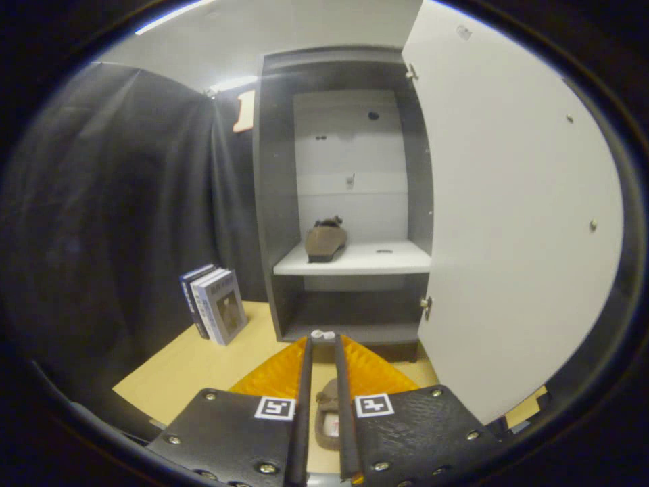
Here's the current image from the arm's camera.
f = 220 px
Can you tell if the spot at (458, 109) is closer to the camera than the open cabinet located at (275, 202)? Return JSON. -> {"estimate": true}
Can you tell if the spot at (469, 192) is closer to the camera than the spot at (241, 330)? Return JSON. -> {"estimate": true}
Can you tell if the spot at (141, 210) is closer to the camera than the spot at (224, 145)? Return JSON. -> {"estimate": true}
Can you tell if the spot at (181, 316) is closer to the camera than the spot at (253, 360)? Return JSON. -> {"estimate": false}
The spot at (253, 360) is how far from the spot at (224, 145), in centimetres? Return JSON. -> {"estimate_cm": 96}
